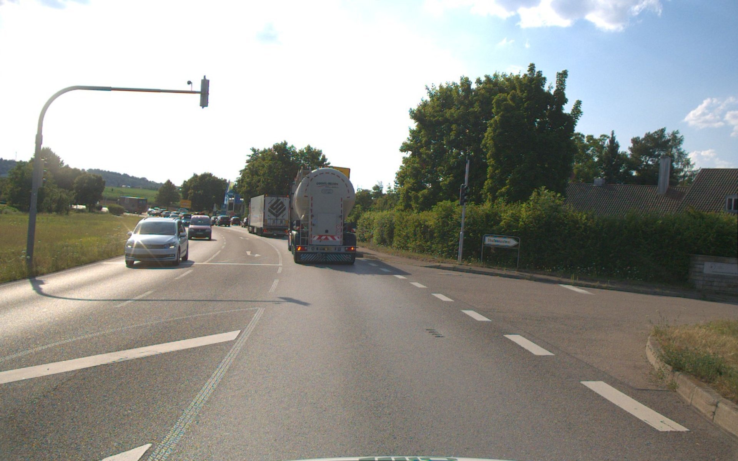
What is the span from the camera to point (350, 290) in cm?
1532

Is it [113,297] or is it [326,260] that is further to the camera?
[326,260]

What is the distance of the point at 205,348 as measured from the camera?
7.82 metres

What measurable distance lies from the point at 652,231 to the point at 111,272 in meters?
20.1

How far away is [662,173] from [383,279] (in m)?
50.8

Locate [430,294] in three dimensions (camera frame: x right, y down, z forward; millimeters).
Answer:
(1338, 1548, 14935)

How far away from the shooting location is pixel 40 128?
760 inches

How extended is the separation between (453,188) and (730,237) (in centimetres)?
1503

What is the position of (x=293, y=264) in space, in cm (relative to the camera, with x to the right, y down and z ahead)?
(-319, 140, 2432)

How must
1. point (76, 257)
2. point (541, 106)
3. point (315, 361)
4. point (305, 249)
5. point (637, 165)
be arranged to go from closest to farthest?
point (315, 361), point (76, 257), point (305, 249), point (541, 106), point (637, 165)

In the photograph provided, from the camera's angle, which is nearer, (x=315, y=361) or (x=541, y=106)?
(x=315, y=361)

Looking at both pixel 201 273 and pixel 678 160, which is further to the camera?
pixel 678 160

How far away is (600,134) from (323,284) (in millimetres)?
69605

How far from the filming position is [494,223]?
2799 centimetres

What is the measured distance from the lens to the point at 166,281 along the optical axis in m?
16.7

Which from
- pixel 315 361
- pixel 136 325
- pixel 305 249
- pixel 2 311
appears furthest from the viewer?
pixel 305 249

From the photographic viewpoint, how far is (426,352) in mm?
7680

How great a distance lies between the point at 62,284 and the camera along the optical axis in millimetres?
15696

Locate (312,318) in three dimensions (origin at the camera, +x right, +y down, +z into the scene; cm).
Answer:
(-105, 148, 1046)

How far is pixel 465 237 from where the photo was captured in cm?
2827

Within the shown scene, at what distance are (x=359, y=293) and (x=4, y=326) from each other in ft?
24.7

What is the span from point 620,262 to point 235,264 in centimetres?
1514

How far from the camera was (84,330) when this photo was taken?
29.5 feet
